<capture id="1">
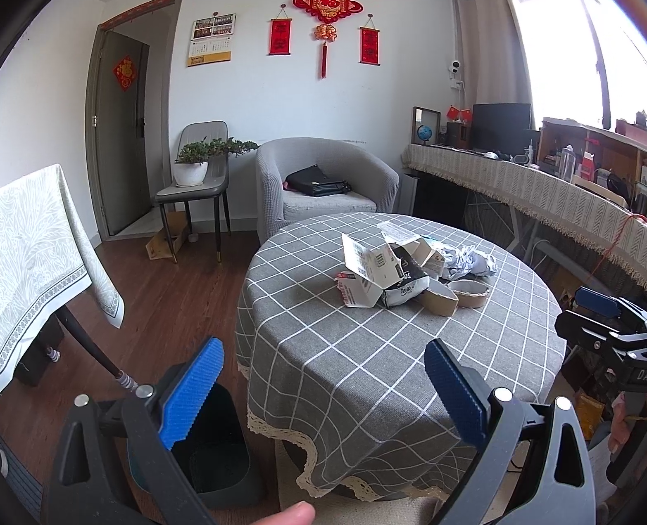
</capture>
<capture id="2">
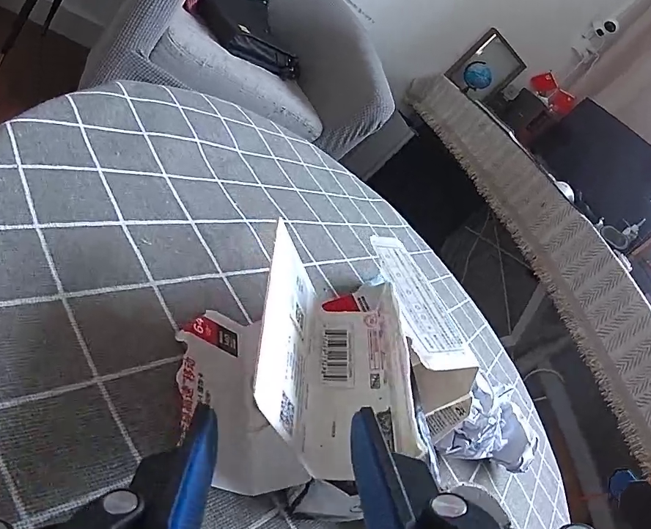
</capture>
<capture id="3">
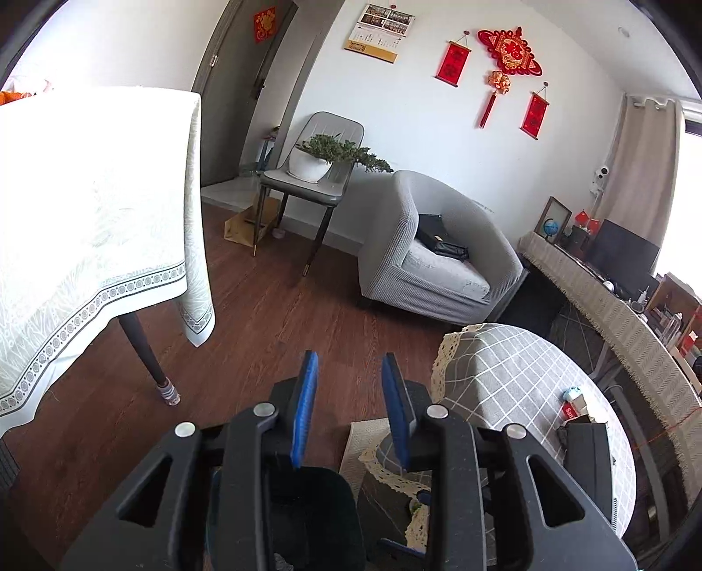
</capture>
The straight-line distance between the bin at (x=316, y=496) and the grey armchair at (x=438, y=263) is 1.0 m.
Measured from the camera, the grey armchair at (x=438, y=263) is 1.1 m away.
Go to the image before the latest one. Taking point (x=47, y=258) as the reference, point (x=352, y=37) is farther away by 1.1 m.
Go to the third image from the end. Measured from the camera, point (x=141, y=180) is 2.1 m away.
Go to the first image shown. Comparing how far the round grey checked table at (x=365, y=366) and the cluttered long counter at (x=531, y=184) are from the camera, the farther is the cluttered long counter.
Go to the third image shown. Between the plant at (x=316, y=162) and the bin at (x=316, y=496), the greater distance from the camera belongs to the plant.
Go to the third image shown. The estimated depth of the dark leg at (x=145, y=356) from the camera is 0.4 m.
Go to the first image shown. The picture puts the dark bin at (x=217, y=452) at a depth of 0.5 m.
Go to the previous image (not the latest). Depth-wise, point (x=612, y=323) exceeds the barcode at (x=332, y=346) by 0.6 m.
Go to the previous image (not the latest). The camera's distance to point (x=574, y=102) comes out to 1.6 m.
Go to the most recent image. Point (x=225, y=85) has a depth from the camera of 1.5 m.
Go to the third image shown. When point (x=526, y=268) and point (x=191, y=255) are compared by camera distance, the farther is point (x=526, y=268).
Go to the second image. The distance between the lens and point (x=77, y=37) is 1.3 m.
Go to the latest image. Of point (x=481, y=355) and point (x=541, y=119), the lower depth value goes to point (x=481, y=355).
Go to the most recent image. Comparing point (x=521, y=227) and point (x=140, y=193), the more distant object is point (x=521, y=227).
